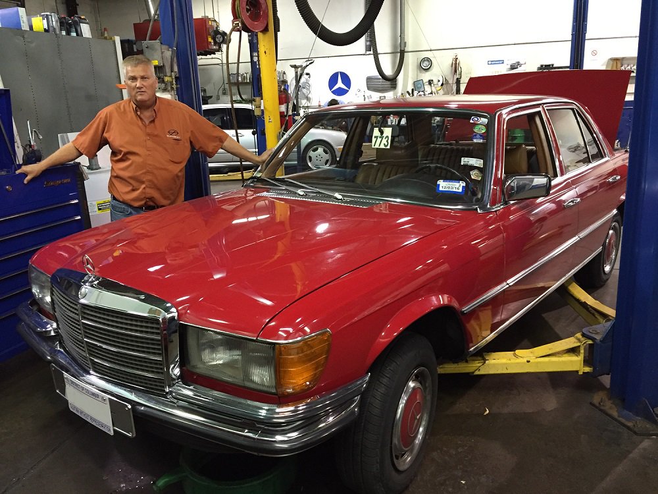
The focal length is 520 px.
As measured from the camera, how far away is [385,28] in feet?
44.8

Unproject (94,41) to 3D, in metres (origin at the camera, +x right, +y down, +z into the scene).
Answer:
(-3.01, -2.64, 6.63)

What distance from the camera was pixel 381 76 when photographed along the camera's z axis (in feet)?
42.4

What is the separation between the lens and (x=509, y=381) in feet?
9.82

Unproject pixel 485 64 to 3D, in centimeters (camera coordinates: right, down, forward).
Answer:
(392, -457, 1298)

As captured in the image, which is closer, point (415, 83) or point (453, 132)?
point (453, 132)

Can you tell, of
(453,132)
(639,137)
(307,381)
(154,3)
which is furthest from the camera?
(154,3)

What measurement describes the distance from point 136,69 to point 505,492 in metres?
3.12

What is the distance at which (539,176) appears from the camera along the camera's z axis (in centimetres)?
248

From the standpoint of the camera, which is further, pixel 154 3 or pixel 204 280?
pixel 154 3

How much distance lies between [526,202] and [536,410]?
108cm

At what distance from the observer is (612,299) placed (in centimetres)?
404

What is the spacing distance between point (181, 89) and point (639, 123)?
11.8 feet

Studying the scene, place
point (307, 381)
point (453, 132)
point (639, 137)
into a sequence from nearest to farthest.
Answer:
point (307, 381) < point (639, 137) < point (453, 132)

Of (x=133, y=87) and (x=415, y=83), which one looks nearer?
(x=133, y=87)

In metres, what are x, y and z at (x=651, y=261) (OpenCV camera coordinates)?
(1.46, 0.07, 2.34)

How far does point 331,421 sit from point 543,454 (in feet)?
4.14

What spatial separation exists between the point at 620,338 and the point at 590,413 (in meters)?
0.43

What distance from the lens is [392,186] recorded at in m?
2.70

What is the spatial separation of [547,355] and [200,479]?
6.05ft

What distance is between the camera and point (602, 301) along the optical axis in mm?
4023

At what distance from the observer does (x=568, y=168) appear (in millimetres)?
3184

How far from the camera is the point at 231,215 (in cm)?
257
